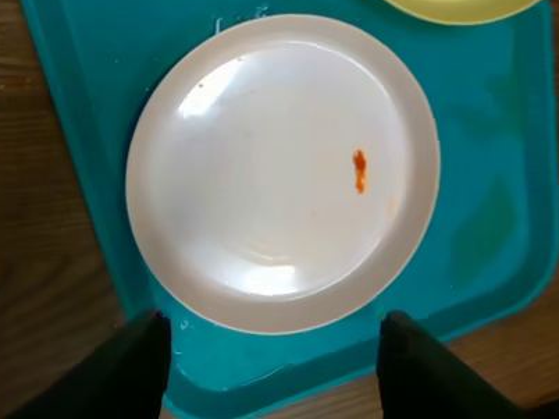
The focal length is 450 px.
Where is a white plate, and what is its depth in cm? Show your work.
Position in the image: (284, 171)
Edge pixels: (167, 289), (397, 59)
Apparent size = sqrt((397 - 167)**2 + (289 - 59)**2) = 325 px
True size ~ 18.8 cm
Depth = focal length * true size / apparent size = 450 * 18.8 / 325 = 26.0 cm
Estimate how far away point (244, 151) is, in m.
0.26
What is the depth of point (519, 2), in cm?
27.1
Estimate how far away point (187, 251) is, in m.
0.26
